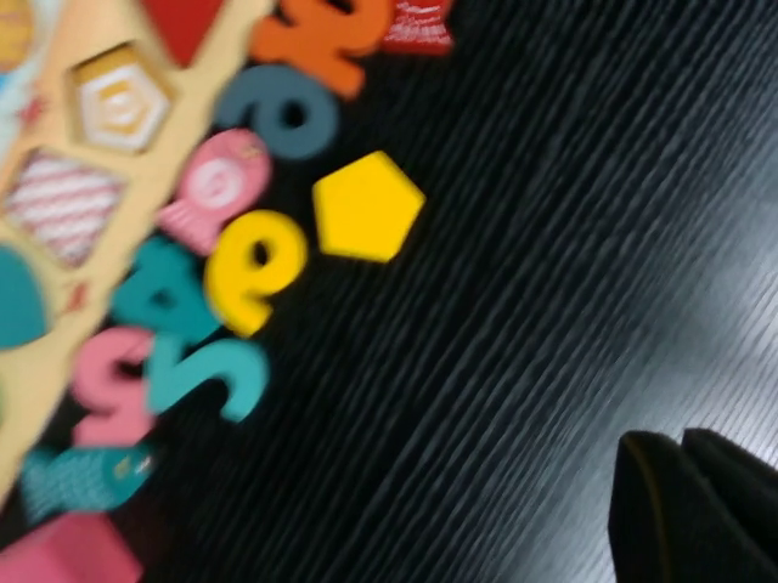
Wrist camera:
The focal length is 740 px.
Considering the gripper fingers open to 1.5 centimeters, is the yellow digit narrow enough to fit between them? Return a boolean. False
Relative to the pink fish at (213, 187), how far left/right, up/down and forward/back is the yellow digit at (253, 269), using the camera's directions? Right 1.2 centimeters, down 2.7 centimeters and forward 0.4 centimeters.
